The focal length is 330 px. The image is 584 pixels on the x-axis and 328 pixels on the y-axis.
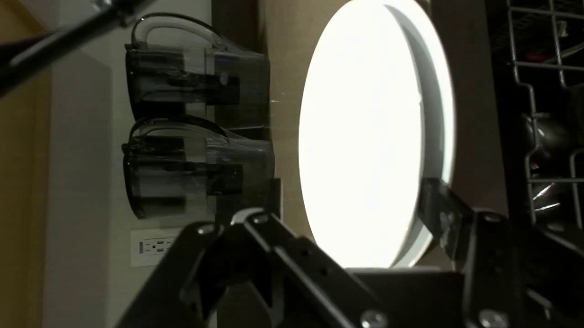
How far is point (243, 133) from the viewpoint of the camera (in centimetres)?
72.4

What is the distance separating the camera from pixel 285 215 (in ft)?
1.845

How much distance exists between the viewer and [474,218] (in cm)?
12.4

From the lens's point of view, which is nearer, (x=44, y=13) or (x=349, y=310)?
(x=349, y=310)

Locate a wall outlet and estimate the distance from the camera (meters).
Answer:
(158, 245), 0.735 meters

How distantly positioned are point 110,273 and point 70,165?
0.244 m

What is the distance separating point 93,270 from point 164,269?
2.419ft

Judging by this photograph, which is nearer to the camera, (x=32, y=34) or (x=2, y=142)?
(x=2, y=142)

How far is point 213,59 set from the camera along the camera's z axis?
647 mm

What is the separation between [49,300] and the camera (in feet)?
2.187

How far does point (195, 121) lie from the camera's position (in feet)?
1.889

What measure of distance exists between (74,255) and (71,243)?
0.082 feet

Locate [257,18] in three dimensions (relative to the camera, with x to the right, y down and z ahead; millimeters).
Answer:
(-88, -351, 800)

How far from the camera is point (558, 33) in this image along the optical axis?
346 mm

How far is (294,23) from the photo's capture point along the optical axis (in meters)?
0.476

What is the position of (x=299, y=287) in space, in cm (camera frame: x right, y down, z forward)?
(0.1, 3.1, 8.5)

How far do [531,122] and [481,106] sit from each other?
0.528ft

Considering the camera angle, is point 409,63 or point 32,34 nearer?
point 409,63
